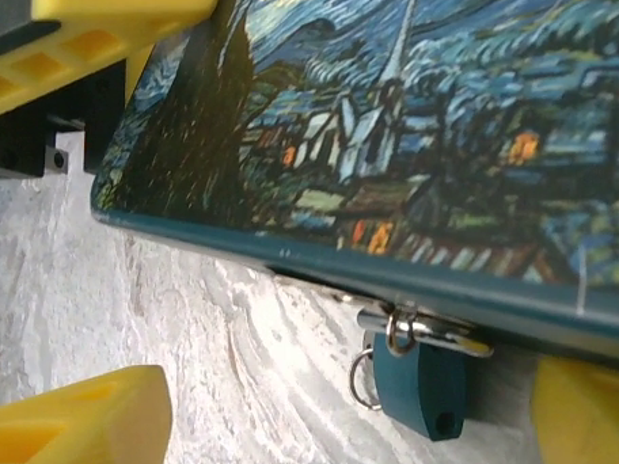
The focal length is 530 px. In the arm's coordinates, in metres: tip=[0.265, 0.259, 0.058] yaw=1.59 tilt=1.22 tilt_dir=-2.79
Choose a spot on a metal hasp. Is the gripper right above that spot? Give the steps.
Metal hasp: at (430, 335)
Spot straight below the gripper: (426, 409)
Gap right in the image ≈ 0.017 m
Gap up in the image ≈ 0.005 m
Image right, in the arm's axes = (cos(yaw), sin(yaw)) = (cos(1.59), sin(1.59)) = (-0.019, 1.000)
Image up, in the arm's axes = (-sin(yaw), cos(yaw)) = (-1.000, -0.019)
Move = gap right · image right + gap up · image up = 0.017 · (-0.019, 1.000) + 0.005 · (-1.000, -0.019) = (-0.005, 0.017) m
New position = tip + move = (0.265, 0.259) + (-0.005, 0.017) = (0.260, 0.276) m
Distance to move = √((-0.005)² + 0.017²) = 0.018 m
Lined up (within 0.02 m)? 0.018 < 0.02, so yes
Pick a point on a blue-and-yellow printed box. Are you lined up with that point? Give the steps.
Blue-and-yellow printed box: at (519, 64)
Spot straight below the gripper: (426, 409)
Gap right in the image ≈ 0.054 m
Gap up in the image ≈ 0.014 m
Image right, in the arm's axes = (cos(yaw), sin(yaw)) = (cos(1.59), sin(1.59)) = (-0.019, 1.000)
Image up, in the arm's axes = (-sin(yaw), cos(yaw)) = (-1.000, -0.019)
Move = gap right · image right + gap up · image up = 0.054 · (-0.019, 1.000) + 0.014 · (-1.000, -0.019) = (-0.015, 0.054) m
New position = tip + move = (0.265, 0.259) + (-0.015, 0.054) = (0.250, 0.313) m
Distance to move = √((-0.015)² + 0.054²) = 0.056 m
Lined up (within 0.02 m)? 0.056 ≥ 0.02, so no
